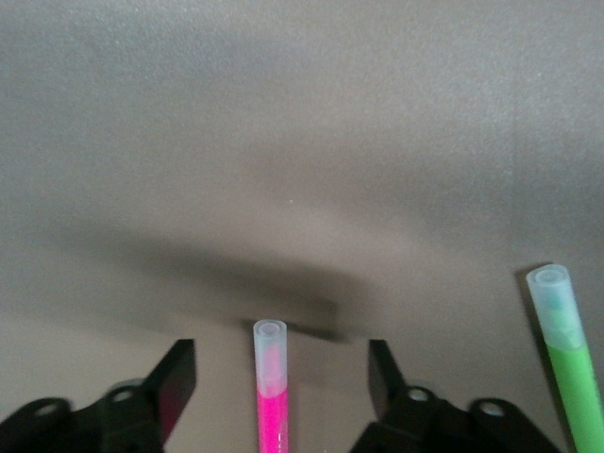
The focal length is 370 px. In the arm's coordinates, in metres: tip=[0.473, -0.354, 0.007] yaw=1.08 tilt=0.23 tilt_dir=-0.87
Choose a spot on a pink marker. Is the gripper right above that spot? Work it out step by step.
Pink marker: pixel (271, 392)
Spot straight below the gripper: (285, 354)
Gap right in the image ≈ -0.008 m
Gap up in the image ≈ -0.021 m
Image right, in the arm's axes = (cos(yaw), sin(yaw)) = (cos(1.08), sin(1.08)) = (0.471, 0.882)
Image up, in the arm's axes = (-sin(yaw), cos(yaw)) = (-0.882, 0.471)
Move = gap right · image right + gap up · image up = -0.008 · (0.471, 0.882) + (-0.021) · (-0.882, 0.471) = (0.015, -0.017) m
Goal = tip + move = (0.473, -0.354) + (0.015, -0.017) = (0.488, -0.371) m
Distance to move = √(0.015² + (-0.017)²) = 0.023 m
Lined up (within 0.02 m)? 0.023 ≥ 0.02, so no
